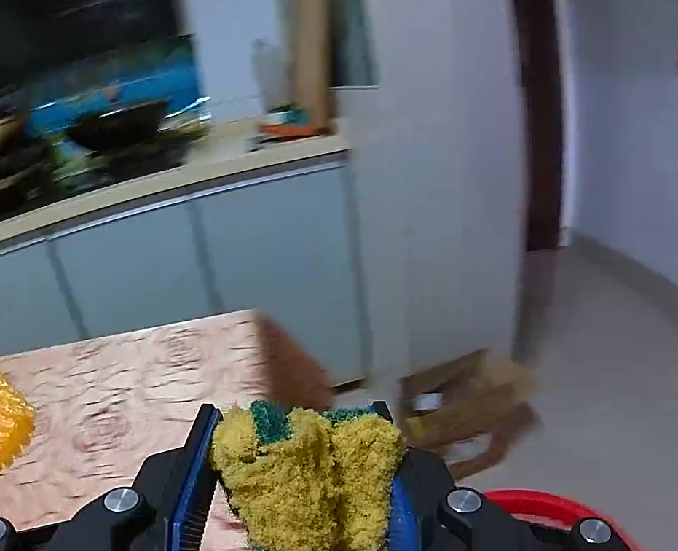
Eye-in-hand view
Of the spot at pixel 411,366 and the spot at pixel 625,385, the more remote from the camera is the spot at pixel 625,385.
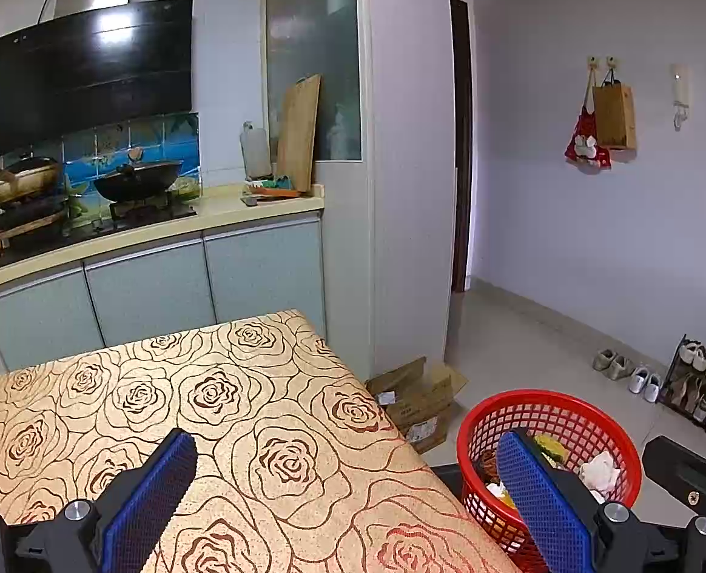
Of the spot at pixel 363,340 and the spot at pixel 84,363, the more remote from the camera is the spot at pixel 363,340.
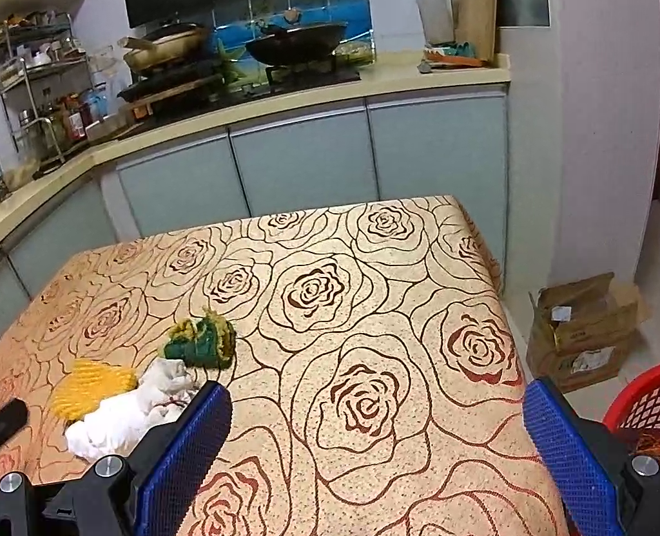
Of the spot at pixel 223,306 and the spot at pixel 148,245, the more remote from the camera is the spot at pixel 148,245.
